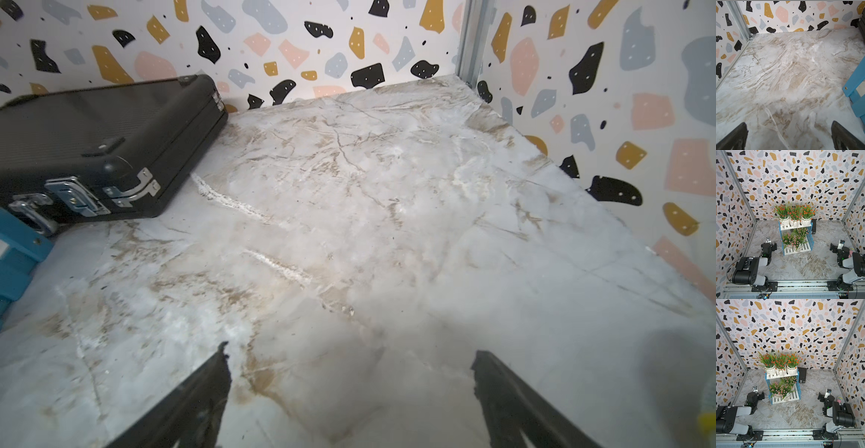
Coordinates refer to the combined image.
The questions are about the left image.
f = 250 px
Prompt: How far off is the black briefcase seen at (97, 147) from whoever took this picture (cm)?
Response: 22.1 centimetres

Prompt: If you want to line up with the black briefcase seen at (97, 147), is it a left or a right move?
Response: Left

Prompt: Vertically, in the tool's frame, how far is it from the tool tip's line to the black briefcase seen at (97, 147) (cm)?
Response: Up by 4.4 centimetres

